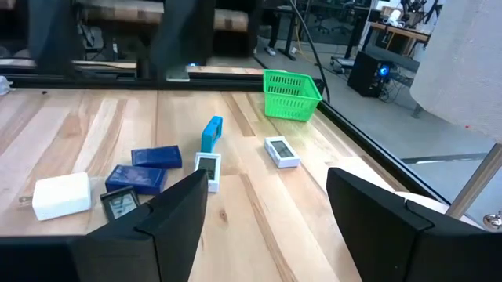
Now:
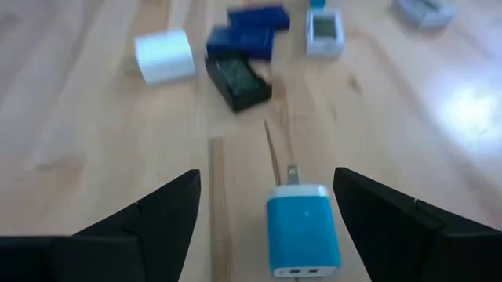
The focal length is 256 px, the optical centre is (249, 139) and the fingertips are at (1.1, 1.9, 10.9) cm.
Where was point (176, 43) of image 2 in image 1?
[74, 184]
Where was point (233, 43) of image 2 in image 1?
[129, 181]
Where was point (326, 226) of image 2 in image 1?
out of view
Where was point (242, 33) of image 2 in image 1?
[139, 172]
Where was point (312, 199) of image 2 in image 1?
out of view
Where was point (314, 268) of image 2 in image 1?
out of view
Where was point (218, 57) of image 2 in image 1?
[113, 193]
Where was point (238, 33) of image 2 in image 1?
[135, 172]
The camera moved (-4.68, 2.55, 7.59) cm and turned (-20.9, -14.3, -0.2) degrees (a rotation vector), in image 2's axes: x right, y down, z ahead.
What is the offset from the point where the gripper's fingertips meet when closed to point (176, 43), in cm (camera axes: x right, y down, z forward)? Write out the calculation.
In image 1: (74, 184)
Lens distortion: small
Without the rotation = (74, 184) rotated by (20.9, 14.3, 0.2) degrees = (155, 89)
Shift in y = 89 − 43 = 46 px
Pixels from centre = 89 − 139 = -50 px
Depth = (focal length × move down − pixels from centre × move ahead) ÷ shift = (256 × 2.55 − (-50) × 7.59) ÷ 46 = (652.8 − (-379.5)) ÷ 46 = 1032.3 ÷ 46 = 22.4 cm
Right of the camera ≈ -6.5 cm
Down from the camera ≈ -8.5 cm
Offset = (right, down, depth) − fingertips = (-6.5, -8.5, 22.4) − (1.1, 1.9, 10.9) = (-7.6, -10.4, 11.5) cm
If I closed now, would that point be between the fingertips? no
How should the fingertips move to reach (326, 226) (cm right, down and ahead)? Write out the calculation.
In image 1: out of view, so can't triangulate
Depth by eye ≈ 11.9 cm
Right of the camera = (x − centre x) × depth ÷ focal length = (326 − 249) × 11.9 ÷ 256 = 3.6 cm
Down from the camera = (y − centre y) × depth ÷ focal length = (226 − 139) × 11.9 ÷ 256 = 4.0 cm
Offset = (right, down, depth) − fingertips = (3.6, 4.0, 11.9) − (1.1, 1.9, 10.9) = (2.5, 2.1, 1.0) cm
If I closed now, would that point be between the fingertips? no
